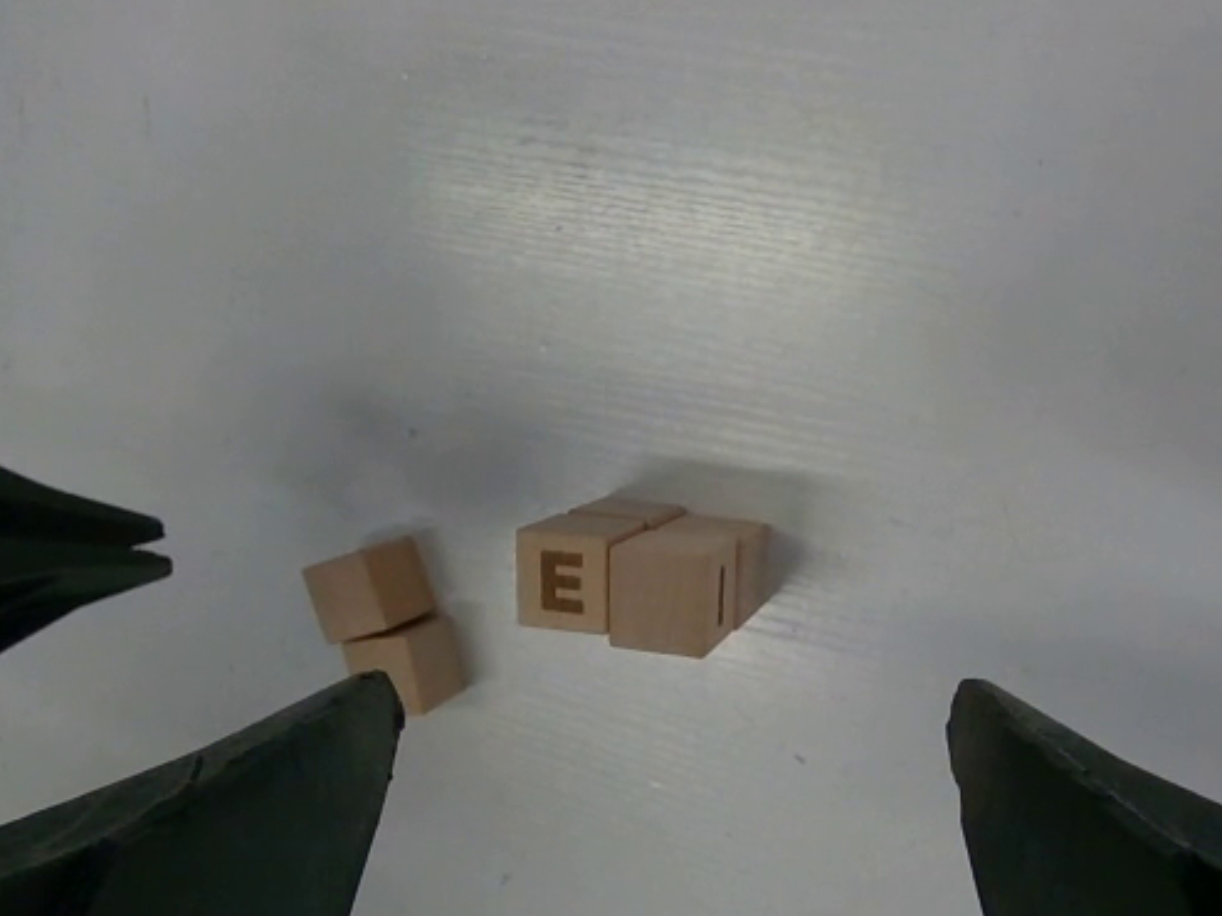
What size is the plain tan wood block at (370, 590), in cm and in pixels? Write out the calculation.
Actual span ≈ 4.1 cm
Edge pixels: (316, 609), (426, 572)
Apparent span = √((426 − 316)² + (609 − 572)²) = 116 px
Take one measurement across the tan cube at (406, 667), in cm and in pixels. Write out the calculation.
Actual span ≈ 3.1 cm
Edge pixels: (395, 630), (420, 713)
Apparent span = √((420 − 395)² + (713 − 630)²) = 87 px
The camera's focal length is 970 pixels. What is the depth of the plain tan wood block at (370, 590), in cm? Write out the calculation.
Distance from the camera = focal length × actual span ÷ apparent span = 970 × 4.1 ÷ 116 = 34.3 cm
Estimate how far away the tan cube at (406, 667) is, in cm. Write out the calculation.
Distance from the camera = focal length × actual span ÷ apparent span = 970 × 3.1 ÷ 87 = 34.6 cm
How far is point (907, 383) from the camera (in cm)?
29.9
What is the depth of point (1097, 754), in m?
0.111
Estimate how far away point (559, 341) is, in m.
0.333
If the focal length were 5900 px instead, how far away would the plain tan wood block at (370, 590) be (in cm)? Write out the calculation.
Distance from the camera = focal length × actual span ÷ apparent span = 5900 × 4.1 ÷ 116 = 208.5 cm
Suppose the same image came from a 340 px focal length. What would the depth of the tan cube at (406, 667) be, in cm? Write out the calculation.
Distance from the camera = focal length × actual span ÷ apparent span = 340 × 3.1 ÷ 87 = 12.1 cm
